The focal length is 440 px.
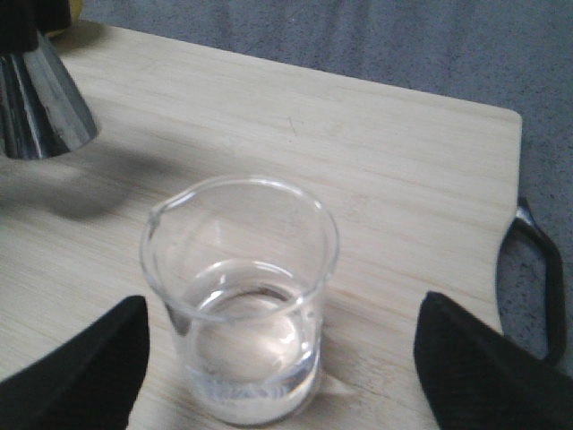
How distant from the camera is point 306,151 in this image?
0.790 feet

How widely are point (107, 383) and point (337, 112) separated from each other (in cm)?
21.8

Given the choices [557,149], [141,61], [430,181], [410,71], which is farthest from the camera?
[410,71]

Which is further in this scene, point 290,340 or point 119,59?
point 119,59

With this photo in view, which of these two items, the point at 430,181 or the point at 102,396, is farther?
the point at 430,181

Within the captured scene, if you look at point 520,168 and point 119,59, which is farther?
point 119,59

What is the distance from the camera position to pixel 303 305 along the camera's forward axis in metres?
0.12

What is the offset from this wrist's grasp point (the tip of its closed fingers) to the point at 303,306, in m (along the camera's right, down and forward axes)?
(0.003, -0.004, 0.004)

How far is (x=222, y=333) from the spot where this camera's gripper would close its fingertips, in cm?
1.9

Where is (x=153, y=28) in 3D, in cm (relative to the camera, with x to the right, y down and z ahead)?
(-12.8, -16.7, 41.7)

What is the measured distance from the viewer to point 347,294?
0.17 metres

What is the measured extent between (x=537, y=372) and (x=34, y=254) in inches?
7.23

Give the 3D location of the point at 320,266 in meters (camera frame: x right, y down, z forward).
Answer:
(0.012, 0.024, 0.174)

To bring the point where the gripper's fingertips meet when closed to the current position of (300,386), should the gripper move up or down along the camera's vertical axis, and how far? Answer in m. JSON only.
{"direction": "down", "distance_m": 0.025}

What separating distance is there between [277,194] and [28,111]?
111mm

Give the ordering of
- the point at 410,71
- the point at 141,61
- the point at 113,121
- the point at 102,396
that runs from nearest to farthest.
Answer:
the point at 102,396 → the point at 113,121 → the point at 141,61 → the point at 410,71

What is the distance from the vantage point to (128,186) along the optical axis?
0.22 meters

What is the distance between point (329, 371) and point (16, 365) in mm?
105

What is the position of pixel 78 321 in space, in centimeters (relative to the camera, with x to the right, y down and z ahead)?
(-7.7, 4.2, 16.0)

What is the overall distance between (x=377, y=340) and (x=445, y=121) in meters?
0.16

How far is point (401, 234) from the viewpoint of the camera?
7.66 inches

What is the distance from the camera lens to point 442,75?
35.7cm

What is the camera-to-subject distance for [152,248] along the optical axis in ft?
0.37

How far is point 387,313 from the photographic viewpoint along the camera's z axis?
164mm

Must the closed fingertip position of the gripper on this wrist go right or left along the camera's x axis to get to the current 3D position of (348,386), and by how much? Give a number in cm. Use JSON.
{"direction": "right", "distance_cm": 1.8}

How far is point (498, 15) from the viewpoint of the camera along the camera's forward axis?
0.46 m

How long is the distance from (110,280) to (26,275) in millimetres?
34
